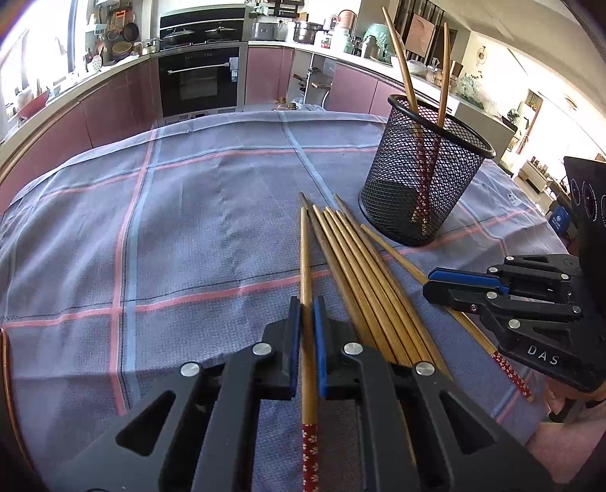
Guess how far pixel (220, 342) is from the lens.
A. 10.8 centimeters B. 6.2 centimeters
A.

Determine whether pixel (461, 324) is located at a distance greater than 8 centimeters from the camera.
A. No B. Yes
B.

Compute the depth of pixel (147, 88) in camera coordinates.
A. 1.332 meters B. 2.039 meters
A.

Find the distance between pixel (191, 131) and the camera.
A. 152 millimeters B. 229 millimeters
B.

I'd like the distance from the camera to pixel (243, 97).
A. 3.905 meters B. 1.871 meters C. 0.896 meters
B.

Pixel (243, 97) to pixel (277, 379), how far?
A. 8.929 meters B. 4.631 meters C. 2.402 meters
C.

